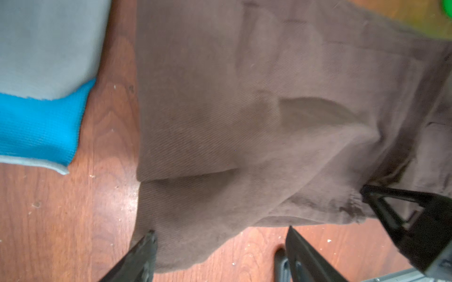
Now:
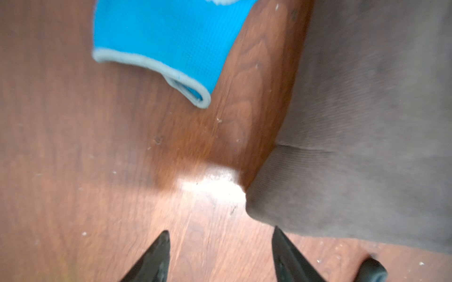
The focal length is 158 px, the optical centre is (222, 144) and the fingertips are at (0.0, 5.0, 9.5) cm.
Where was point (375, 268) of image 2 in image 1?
[282, 256]
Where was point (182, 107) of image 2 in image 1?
[53, 174]
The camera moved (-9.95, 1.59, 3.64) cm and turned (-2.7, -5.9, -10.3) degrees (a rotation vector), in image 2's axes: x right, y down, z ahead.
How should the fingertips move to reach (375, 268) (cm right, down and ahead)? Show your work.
In image 1: (282, 256)
Lens distortion: small
Corrected for the turn = (282, 256) rotated by (2.7, 5.9, 10.3) degrees = (278, 259)
Shift in x = 278 − 375 = -97 px
Pixels from centre = 278 − 222 = 56 px
Depth = (focal length × move right − pixels from centre × move ahead) ÷ shift = (158 × (-9.95) − 56 × 3.64) ÷ (-97) = (-1572.1 − 203.84) ÷ (-97) = -1775.94 ÷ (-97) = 18.3 cm
Right of the camera ≈ 17.8 cm
Down from the camera ≈ 13.4 cm
From the fingertips = (right, down, depth) − fingertips = (17.8, 13.4, 18.3) − (0.0, 5.0, 9.5) = (17.8, 8.4, 8.8) cm
Would the fingertips close on that exact spot? no
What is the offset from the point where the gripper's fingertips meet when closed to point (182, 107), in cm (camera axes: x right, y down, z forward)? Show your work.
In image 1: (53, 174)
Lens distortion: small
Corrected for the turn = (53, 174) rotated by (2.7, 5.9, 10.3) degrees = (83, 138)
Shift in x = 83 − 182 = -99 px
Pixels from centre = 83 − 222 = -139 px
Depth = (focal length × move right − pixels from centre × move ahead) ÷ shift = (158 × (-9.95) − (-139) × 3.64) ÷ (-99) = (-1572.1 − (-505.96)) ÷ (-99) = -1066.14 ÷ (-99) = 10.8 cm
Right of the camera ≈ -2.7 cm
Down from the camera ≈ -2.3 cm
From the fingertips = (right, down, depth) − fingertips = (-2.7, -2.3, 10.8) − (0.0, 5.0, 9.5) = (-2.7, -7.3, 1.3) cm
Would the fingertips close on that exact spot? no
